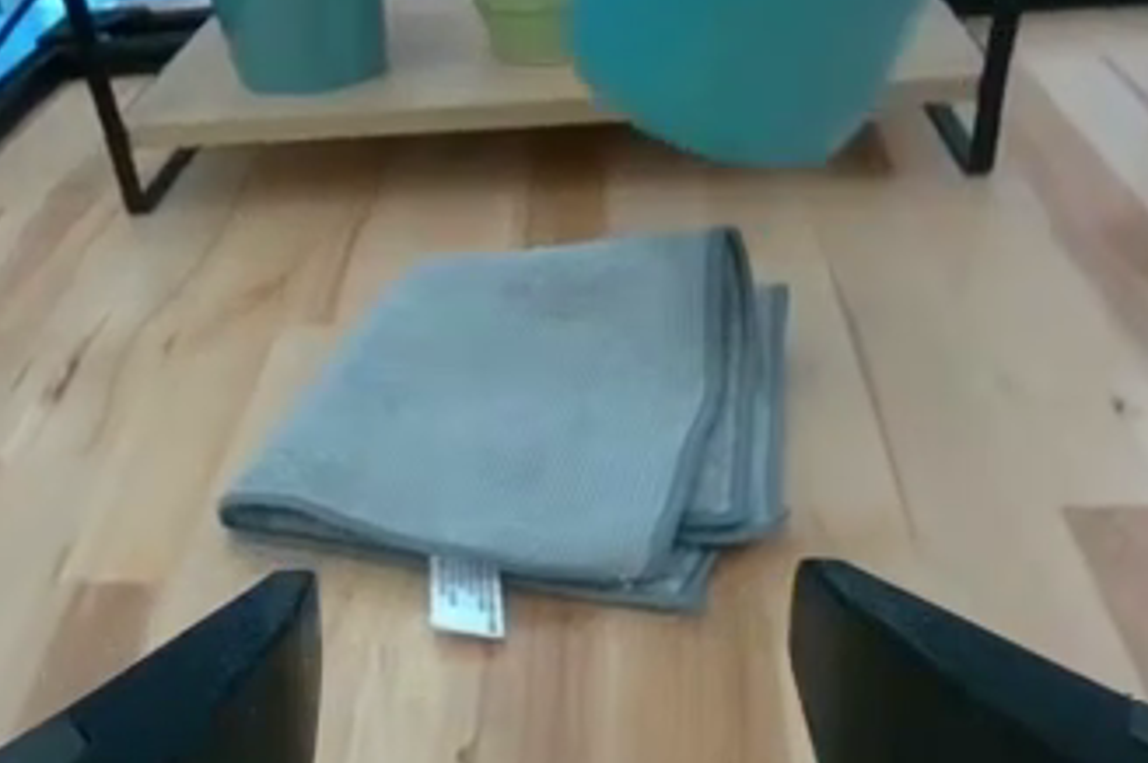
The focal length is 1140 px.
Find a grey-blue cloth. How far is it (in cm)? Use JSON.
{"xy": [530, 428], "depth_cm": 36.4}
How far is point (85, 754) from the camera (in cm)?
6.9
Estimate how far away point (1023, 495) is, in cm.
33.6
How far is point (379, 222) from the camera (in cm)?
53.0
